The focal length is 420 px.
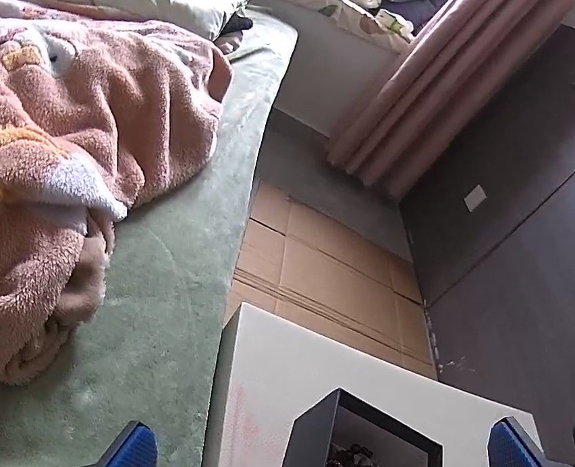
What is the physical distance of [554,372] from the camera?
0.803 m

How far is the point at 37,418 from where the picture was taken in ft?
0.649

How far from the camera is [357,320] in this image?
1.179 m

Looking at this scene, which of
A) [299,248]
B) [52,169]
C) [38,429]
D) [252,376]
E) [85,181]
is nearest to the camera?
[38,429]

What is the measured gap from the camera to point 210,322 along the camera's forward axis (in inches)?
12.95

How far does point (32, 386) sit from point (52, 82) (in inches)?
10.19

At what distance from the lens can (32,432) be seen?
0.189 meters

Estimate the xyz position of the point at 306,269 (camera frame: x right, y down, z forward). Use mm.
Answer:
(55, 106, 1225)

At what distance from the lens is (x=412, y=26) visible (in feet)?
5.127

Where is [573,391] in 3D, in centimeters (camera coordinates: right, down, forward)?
(65.0, 33.3, 72.8)

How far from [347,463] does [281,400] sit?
7.4cm

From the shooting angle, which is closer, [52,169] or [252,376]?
[52,169]

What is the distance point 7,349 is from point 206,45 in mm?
529

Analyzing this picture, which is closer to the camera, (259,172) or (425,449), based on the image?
(425,449)

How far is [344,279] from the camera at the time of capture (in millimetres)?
1290

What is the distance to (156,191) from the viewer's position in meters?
0.385

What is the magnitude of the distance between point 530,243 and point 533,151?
381 mm

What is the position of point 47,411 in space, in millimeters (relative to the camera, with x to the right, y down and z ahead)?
(-149, 99, 204)

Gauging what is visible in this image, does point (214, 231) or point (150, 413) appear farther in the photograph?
point (214, 231)

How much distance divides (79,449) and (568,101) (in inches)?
62.27

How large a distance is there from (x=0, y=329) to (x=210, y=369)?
159mm

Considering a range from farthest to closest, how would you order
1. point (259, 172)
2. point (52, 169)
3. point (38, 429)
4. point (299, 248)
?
point (259, 172) → point (299, 248) → point (52, 169) → point (38, 429)

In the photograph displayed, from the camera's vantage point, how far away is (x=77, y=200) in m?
0.255
